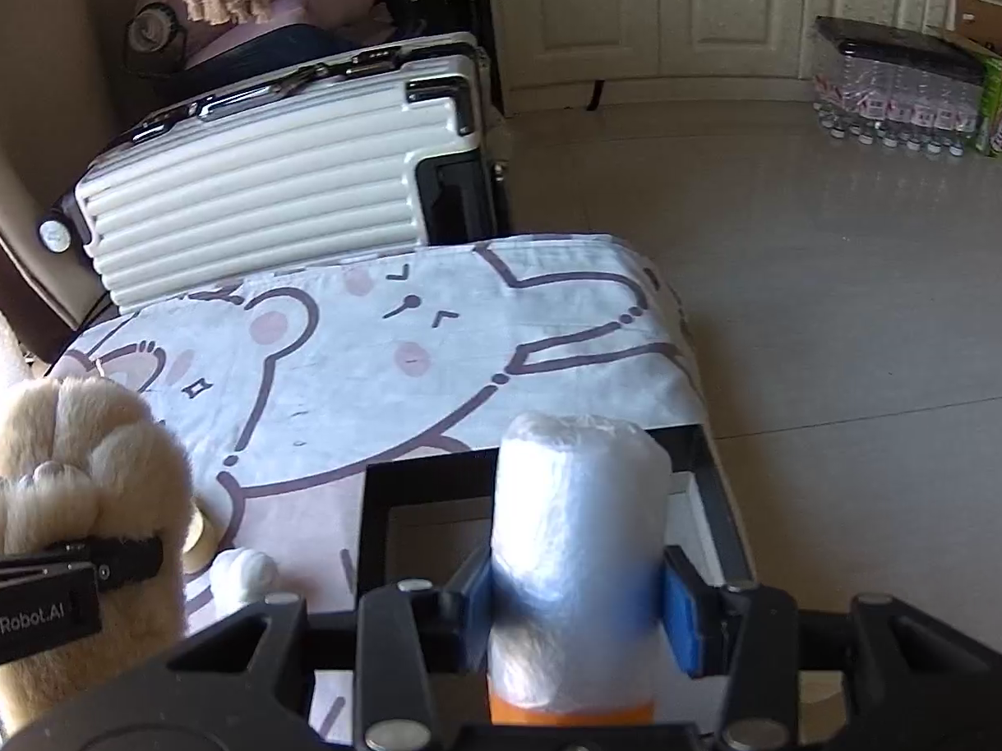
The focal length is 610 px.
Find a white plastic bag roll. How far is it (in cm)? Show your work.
Position in the image: (580, 486)
Edge pixels: (493, 565), (659, 577)
Span in pixels = √((659 - 493)² + (577 - 565)²) = 166 px
True span ≈ 3.3 cm
Distance = focal length · true span / span in pixels = 610 · 3.3 / 166 = 12.1 cm
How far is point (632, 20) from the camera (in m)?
1.181
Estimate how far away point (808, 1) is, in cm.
112.4
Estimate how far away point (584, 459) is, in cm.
11.4
